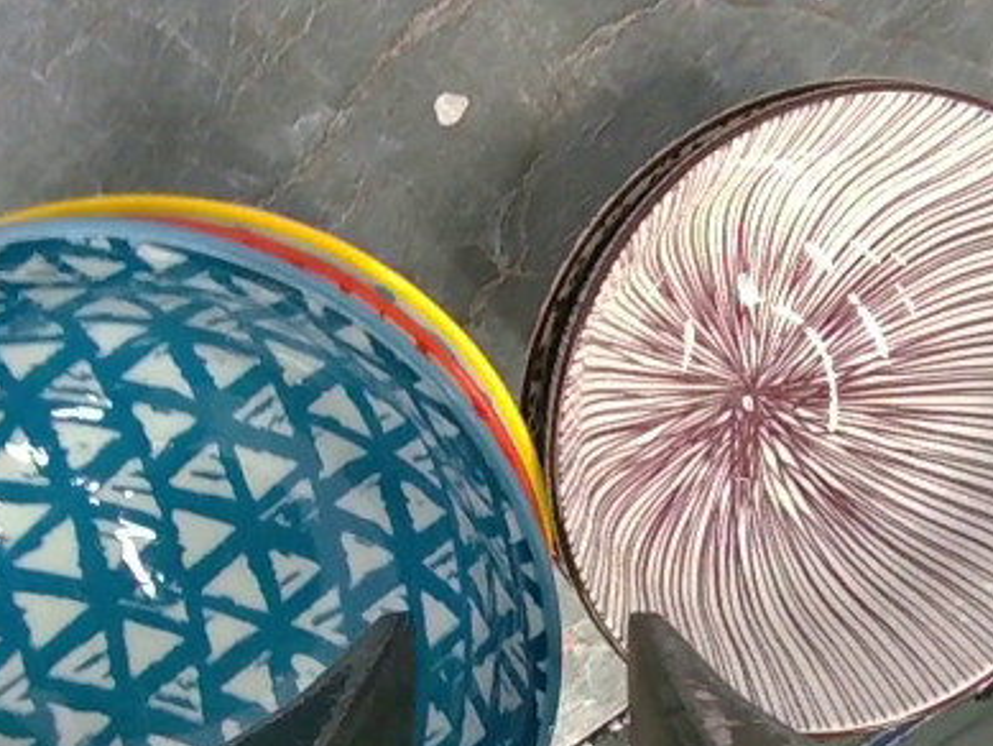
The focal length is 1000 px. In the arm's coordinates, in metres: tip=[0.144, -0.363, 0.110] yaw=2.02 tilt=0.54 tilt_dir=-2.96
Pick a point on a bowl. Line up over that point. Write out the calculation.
Bowl: at (851, 387)
Spot straight below the gripper: (517, 635)
Offset right in the image ≈ 0.081 m
Offset up in the image ≈ 0.020 m
Image right, in the arm's axes = (cos(yaw), sin(yaw)) = (cos(2.02), sin(2.02)) = (-0.434, 0.901)
Image up, in the arm's axes = (-sin(yaw), cos(yaw)) = (-0.901, -0.434)
Move = offset right × image right + offset up × image up = 0.081 × (-0.434, 0.901) + 0.020 × (-0.901, -0.434) = (-0.053, 0.064) m
Goal = tip + move = (0.144, -0.363) + (-0.053, 0.064) = (0.091, -0.299) m
Distance to move = √((-0.053)² + 0.064²) = 0.083 m
Lined up before moving (within 0.02 m)? 0.083 ≥ 0.02, so no
